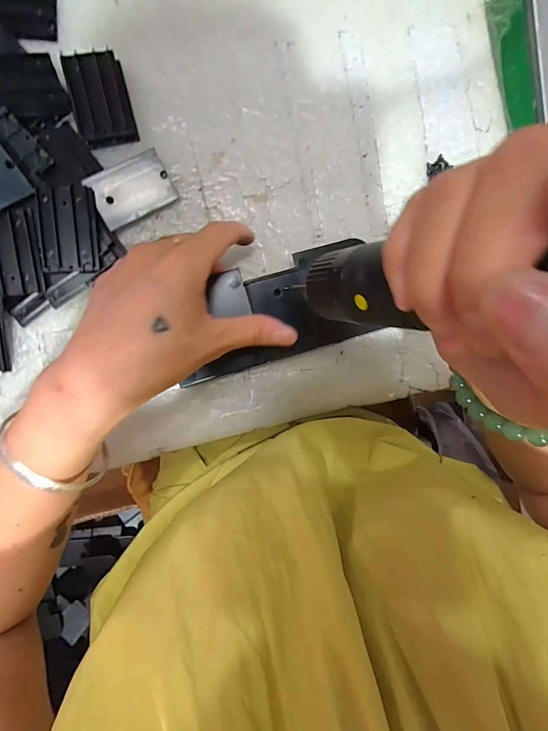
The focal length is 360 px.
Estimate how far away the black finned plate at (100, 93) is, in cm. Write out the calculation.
Edge pixels: (88, 52), (111, 146)
Physical size ≈ 6.7 cm
Size in the image = √((111 - 88)² + (146 - 52)²) = 97 px
Depth = focal length · physical size / size in the image = 360 · 6.7 / 97 = 24.9 cm
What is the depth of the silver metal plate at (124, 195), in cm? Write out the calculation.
Edge pixels: (97, 209), (167, 173)
Physical size ≈ 5.6 cm
Size in the image = √((167 - 97)² + (209 - 173)²) = 79 px
Depth = focal length · physical size / size in the image = 360 · 5.6 / 79 = 25.5 cm
